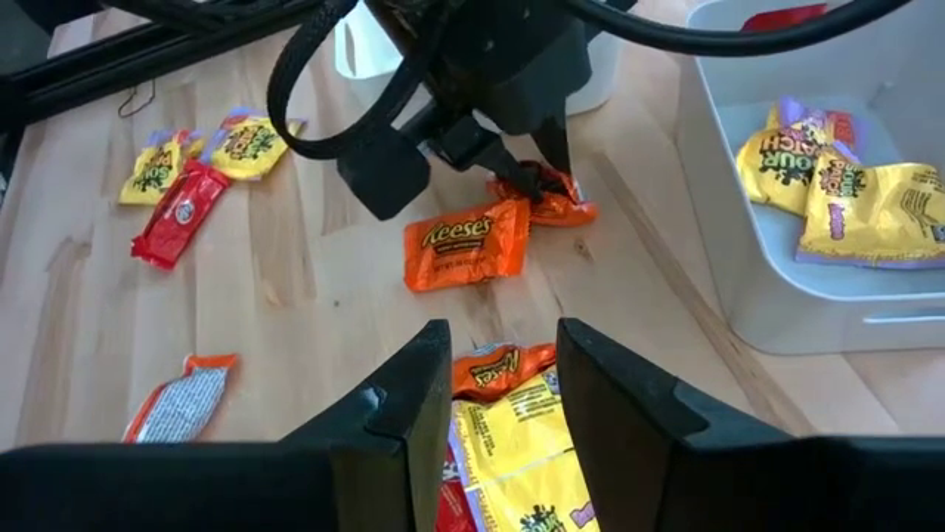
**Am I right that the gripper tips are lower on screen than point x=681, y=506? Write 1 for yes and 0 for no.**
0.

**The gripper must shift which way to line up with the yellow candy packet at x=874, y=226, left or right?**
Right.

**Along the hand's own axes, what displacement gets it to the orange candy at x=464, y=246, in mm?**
Left by 14 millimeters, down by 39 millimeters, forward by 187 millimeters.

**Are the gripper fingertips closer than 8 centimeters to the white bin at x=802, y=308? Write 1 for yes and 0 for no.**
0

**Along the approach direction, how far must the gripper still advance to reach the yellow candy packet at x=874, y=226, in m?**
Approximately 0.147 meters.

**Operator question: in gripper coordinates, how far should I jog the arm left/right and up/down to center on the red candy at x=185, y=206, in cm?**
Left by 22.5 centimeters, down by 3.0 centimeters.

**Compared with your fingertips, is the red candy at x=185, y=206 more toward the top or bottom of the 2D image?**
Top.

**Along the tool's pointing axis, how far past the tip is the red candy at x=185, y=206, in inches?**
Approximately 10.1 inches.

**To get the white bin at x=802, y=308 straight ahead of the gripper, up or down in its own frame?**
Down.

